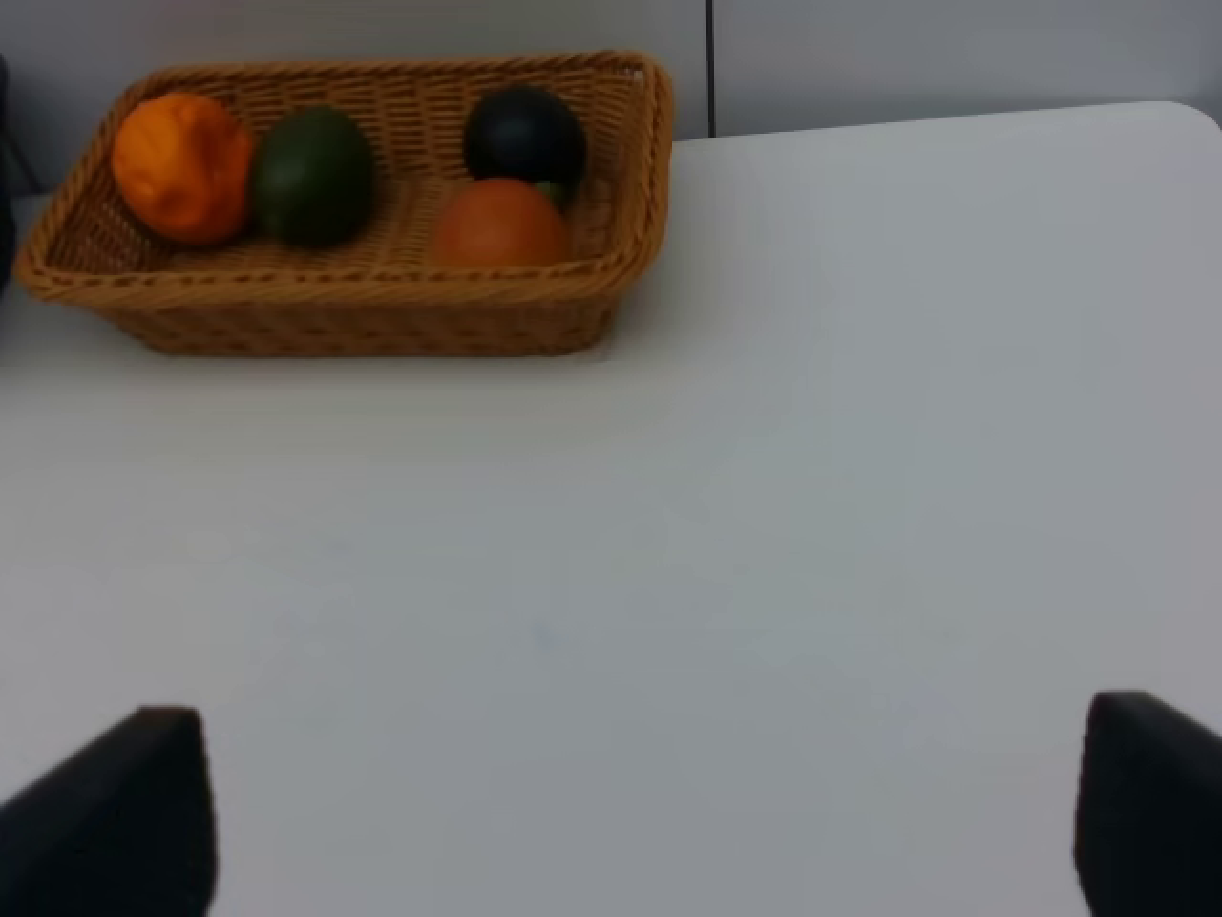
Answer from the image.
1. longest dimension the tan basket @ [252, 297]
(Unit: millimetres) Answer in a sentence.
Judging from the image, the tan basket @ [252, 297] is about 296 mm long.
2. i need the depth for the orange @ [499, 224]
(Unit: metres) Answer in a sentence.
The orange @ [499, 224] is at a depth of 0.537 m.
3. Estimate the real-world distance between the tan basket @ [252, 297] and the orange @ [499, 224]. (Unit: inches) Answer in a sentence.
The tan basket @ [252, 297] and the orange @ [499, 224] sit about 4.5 in from each other.
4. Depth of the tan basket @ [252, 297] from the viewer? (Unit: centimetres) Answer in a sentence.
In this image, the depth of the tan basket @ [252, 297] is roughly 49.7 cm.
